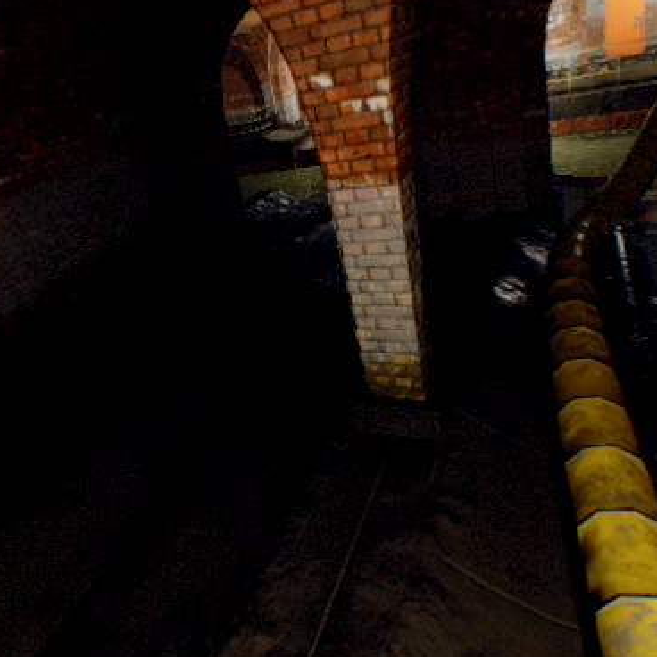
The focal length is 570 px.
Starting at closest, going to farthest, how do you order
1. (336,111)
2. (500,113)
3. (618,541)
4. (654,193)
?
(618,541) → (336,111) → (500,113) → (654,193)

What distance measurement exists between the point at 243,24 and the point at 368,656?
21326 mm

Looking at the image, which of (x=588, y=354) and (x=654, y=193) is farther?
(x=654, y=193)

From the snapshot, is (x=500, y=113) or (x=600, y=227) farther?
(x=500, y=113)

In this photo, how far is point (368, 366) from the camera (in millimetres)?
4283

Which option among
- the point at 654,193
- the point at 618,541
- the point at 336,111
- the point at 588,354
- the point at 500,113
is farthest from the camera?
the point at 654,193

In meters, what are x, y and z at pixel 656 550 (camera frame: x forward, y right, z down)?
(3.03, 1.43, 0.96)

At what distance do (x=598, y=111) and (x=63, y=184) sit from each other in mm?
17088

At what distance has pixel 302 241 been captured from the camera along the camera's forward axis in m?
10.3

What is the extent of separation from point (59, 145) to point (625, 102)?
1729cm

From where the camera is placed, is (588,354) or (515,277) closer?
(588,354)

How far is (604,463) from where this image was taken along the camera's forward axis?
138 inches

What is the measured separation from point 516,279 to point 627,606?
429 cm

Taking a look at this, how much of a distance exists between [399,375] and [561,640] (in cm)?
165

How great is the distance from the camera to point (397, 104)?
3424 millimetres

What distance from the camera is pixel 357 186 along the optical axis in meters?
3.62

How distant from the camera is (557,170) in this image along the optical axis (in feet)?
64.7

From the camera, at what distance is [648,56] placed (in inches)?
756

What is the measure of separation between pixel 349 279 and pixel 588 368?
1.73 metres

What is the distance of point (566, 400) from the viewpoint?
4125 mm

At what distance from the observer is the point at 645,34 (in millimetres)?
18906

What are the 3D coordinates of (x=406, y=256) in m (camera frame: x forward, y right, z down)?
(3.78, 0.48, -0.49)

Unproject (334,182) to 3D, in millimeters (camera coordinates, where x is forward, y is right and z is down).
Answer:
(3652, 30, -958)
